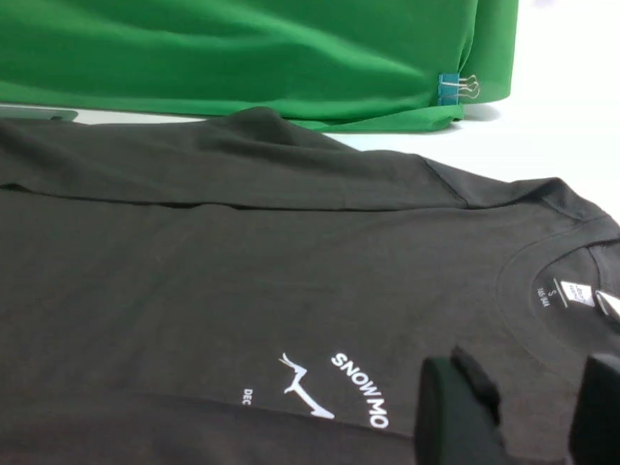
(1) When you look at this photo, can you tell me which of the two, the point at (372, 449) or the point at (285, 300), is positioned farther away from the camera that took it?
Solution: The point at (285, 300) is the farther one.
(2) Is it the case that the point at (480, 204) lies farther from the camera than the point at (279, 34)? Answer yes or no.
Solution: No
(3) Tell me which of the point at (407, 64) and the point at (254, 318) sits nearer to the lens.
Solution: The point at (254, 318) is nearer.
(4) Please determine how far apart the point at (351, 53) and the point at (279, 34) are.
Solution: roughly 3.0 in
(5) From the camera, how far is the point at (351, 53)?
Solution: Around 25.7 in.
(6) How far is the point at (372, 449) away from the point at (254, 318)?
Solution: Approximately 4.5 in.
